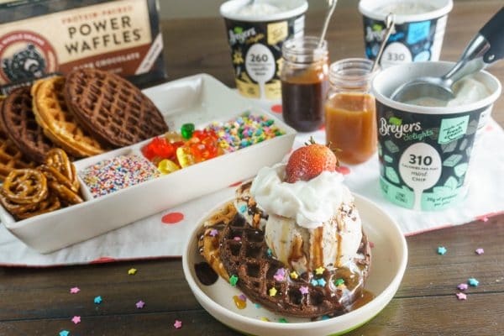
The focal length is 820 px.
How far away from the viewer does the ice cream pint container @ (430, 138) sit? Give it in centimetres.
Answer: around 60.9 cm
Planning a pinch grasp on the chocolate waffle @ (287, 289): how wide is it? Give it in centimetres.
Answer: around 9.7 cm
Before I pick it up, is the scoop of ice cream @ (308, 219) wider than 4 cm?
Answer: yes
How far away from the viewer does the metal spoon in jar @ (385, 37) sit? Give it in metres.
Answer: around 0.687 m
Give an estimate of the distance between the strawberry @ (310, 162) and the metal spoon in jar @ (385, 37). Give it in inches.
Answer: around 7.4 in
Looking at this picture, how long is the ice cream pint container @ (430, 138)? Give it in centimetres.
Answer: around 11.5 cm
